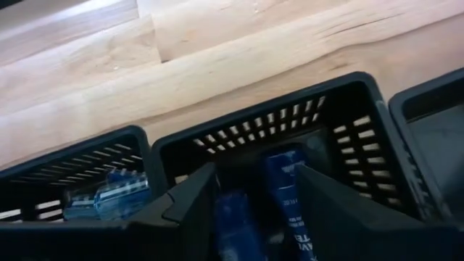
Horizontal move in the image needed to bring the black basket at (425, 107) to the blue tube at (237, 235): left.
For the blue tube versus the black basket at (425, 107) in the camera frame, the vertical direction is down.
